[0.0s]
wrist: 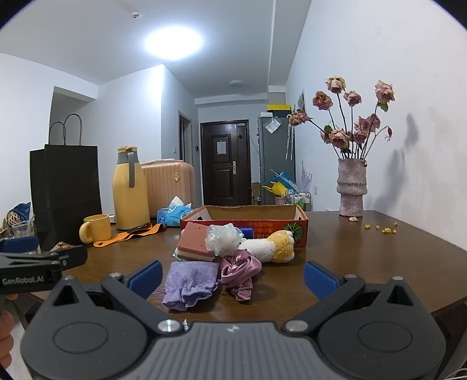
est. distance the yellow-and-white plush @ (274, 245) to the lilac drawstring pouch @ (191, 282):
7 inches
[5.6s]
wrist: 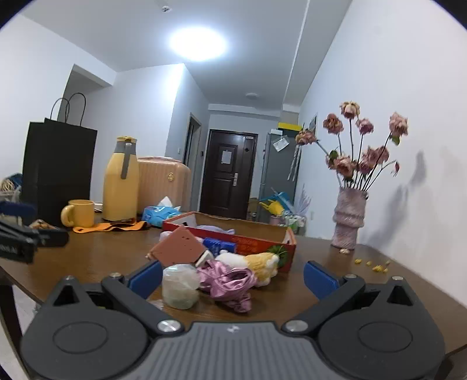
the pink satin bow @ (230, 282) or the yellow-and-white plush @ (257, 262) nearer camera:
the pink satin bow
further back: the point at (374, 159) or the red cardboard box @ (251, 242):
the point at (374, 159)
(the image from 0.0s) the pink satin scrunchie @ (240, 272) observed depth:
12 inches
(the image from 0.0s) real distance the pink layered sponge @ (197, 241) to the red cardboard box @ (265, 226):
7 inches
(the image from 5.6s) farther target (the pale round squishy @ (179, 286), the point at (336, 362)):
the pale round squishy @ (179, 286)
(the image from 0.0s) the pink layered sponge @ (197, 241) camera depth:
16 inches
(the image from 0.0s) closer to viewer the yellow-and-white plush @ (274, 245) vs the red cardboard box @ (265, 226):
the yellow-and-white plush
